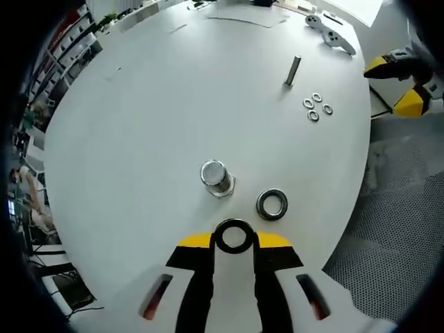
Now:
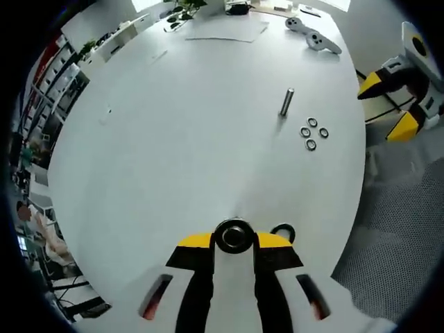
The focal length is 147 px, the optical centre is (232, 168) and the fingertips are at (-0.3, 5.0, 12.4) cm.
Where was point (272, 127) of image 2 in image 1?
[276, 93]
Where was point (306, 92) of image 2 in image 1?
[315, 74]
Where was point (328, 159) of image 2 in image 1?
[331, 134]
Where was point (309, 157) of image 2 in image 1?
[311, 128]
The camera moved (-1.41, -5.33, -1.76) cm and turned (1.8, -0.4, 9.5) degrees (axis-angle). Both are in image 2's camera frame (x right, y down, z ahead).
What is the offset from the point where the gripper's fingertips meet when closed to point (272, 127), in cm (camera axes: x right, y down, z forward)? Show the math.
Match in image 1: (276, 93)
Lens distortion: too large to triangulate
Estimated depth ≈ 21.7 cm
Right of the camera ≈ 6.4 cm
Down from the camera ≈ -6.4 cm
Offset = (right, down, depth) - fingertips = (6.4, -6.4, 21.7) - (-0.3, 5.0, 12.4) = (6.7, -11.4, 9.3) cm
Between the fingers? no
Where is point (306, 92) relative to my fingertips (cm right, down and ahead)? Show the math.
Match in image 1: (315, 74)
Lens distortion: too large to triangulate
Estimated depth ≈ 23.2 cm
Right of the camera ≈ 14.6 cm
Down from the camera ≈ -14.8 cm
Offset = (right, down, depth) - fingertips = (14.6, -14.8, 23.2) - (-0.3, 5.0, 12.4) = (14.9, -19.8, 10.8) cm
Between the fingers? no
